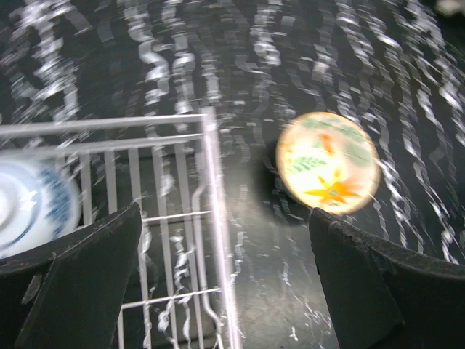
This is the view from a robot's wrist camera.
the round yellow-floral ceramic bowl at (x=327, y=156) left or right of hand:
right
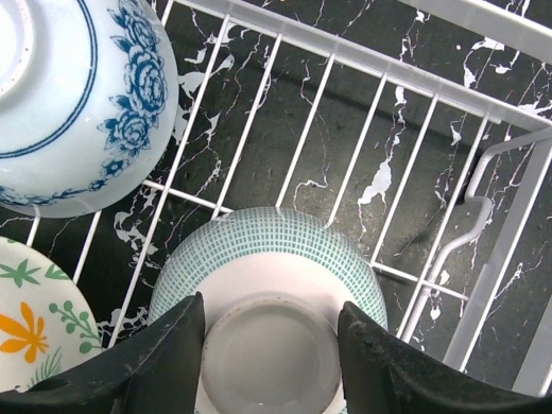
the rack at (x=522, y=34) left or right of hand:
right
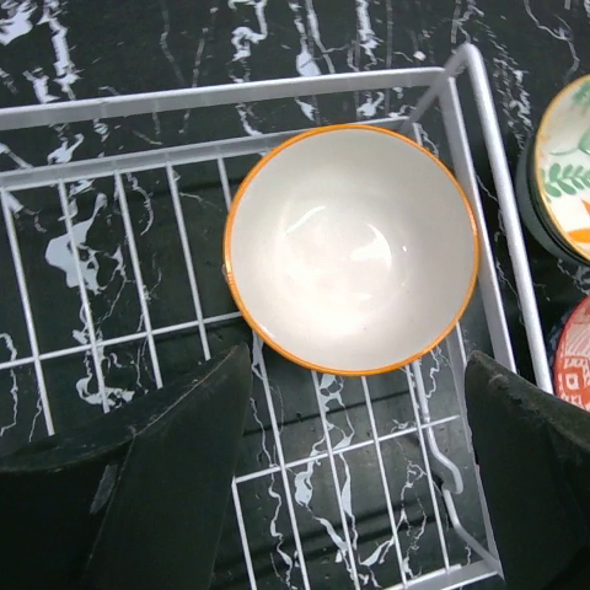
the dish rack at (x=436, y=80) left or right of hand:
right
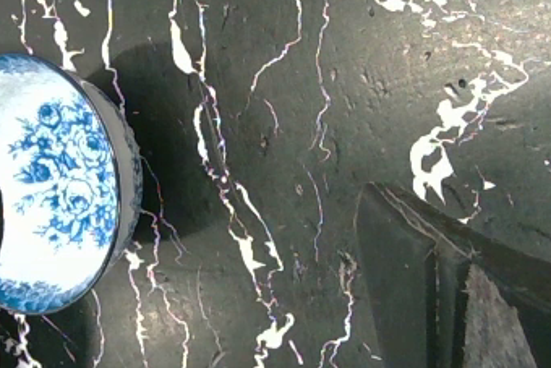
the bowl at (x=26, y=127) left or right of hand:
left
